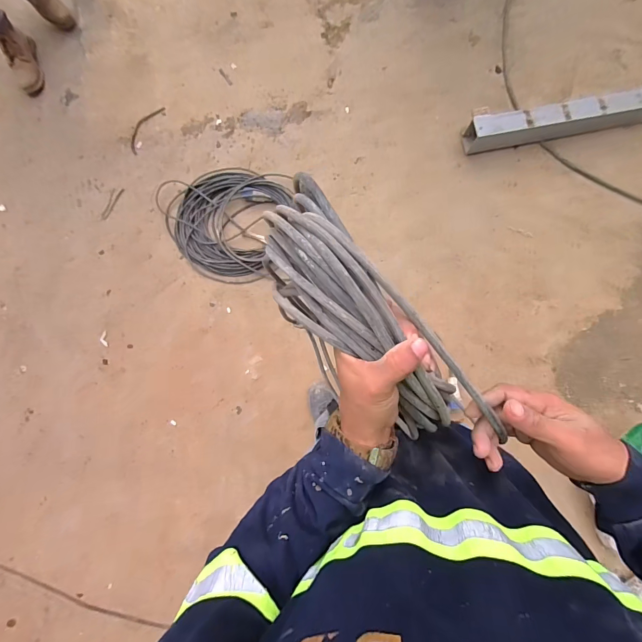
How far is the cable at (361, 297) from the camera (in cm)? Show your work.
Opposite edges: (294, 176), (503, 443)
Physical size ≈ 30.4 cm
Size in the image = √((503 - 294)² + (443 - 176)²) = 339 px
Focal length ≈ 350 px
Distance = focal length × physical size / size in the image = 350 × 30.4 / 339 = 31.4 cm
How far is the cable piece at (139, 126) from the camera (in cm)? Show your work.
Opposite edges: (164, 106), (133, 153)
Physical size ≈ 24.9 cm
Size in the image = √((164 - 133)² + (153 - 106)²) = 56 px
Distance = focal length × physical size / size in the image = 350 × 24.9 / 56 = 155.6 cm
